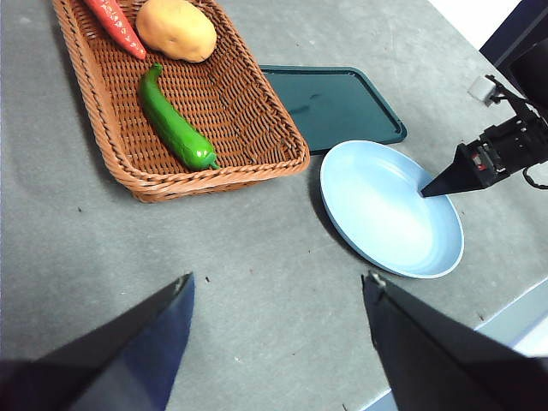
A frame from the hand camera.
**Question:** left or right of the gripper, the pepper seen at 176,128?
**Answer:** left

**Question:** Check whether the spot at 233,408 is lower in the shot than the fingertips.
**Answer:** Yes

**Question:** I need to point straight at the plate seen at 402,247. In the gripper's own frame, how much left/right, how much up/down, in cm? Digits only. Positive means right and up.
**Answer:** [14.6, -13.8]

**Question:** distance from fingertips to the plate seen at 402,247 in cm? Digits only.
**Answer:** 36.3

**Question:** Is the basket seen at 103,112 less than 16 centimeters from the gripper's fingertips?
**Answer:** No

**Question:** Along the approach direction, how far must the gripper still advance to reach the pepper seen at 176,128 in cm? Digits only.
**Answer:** 26.1

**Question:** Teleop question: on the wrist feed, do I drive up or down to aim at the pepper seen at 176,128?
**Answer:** up

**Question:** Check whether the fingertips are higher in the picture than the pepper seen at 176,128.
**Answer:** No

